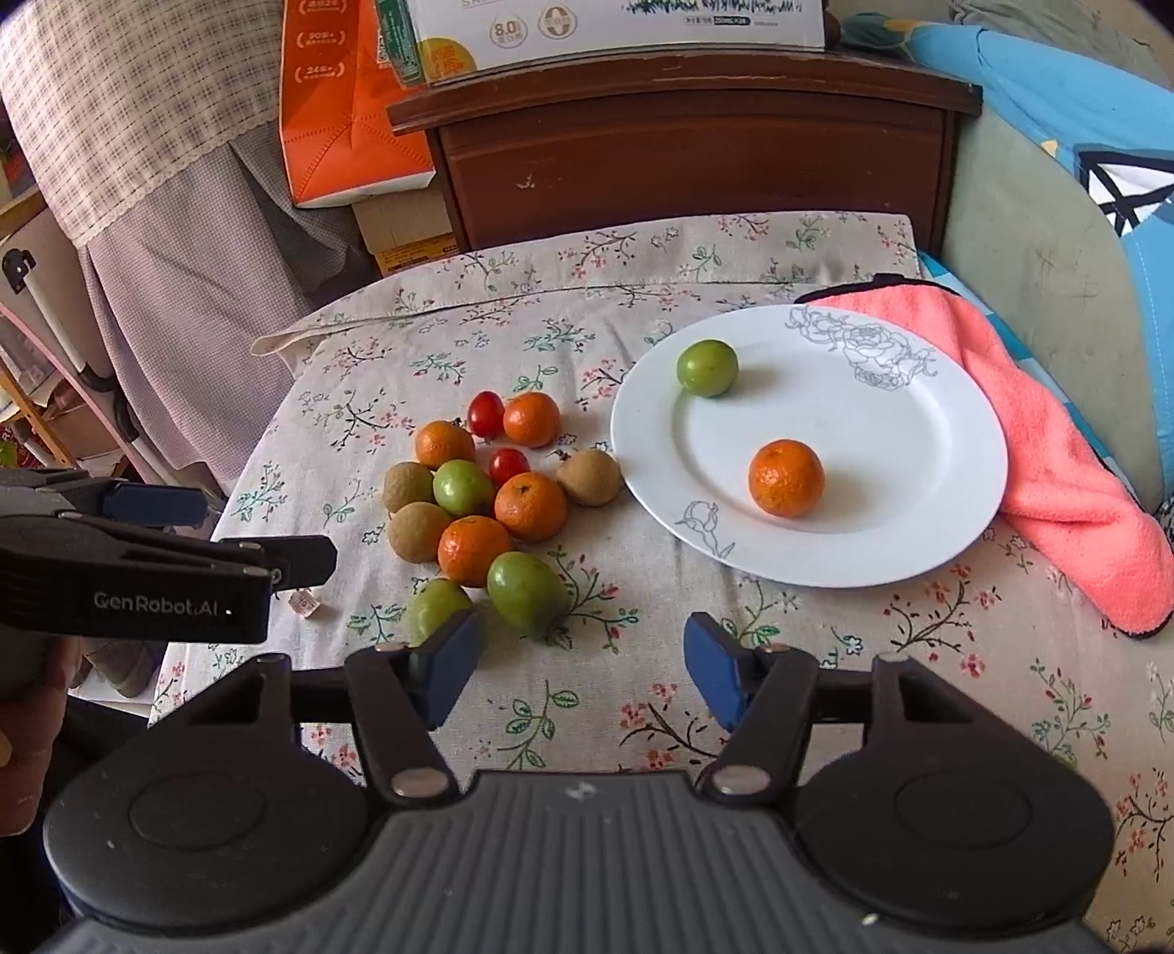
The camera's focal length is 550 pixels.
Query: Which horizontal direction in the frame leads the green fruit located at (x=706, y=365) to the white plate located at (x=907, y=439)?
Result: Right
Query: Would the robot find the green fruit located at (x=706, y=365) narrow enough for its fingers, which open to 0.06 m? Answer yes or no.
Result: Yes
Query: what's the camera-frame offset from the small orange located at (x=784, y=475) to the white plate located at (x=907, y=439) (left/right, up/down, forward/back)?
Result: 0.083 m to the right, 0.020 m up and 0.033 m forward
